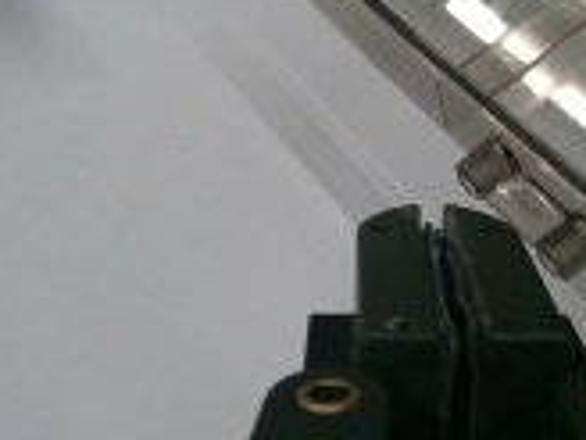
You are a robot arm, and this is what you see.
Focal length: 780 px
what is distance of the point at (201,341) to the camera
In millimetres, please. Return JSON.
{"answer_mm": 210}
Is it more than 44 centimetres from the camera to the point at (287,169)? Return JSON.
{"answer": false}
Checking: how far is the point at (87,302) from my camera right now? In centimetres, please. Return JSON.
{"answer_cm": 22.5}
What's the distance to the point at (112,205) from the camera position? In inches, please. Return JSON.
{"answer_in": 9.5}
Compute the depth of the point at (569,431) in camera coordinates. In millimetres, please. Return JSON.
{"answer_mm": 63}
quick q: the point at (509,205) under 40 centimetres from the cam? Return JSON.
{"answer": true}
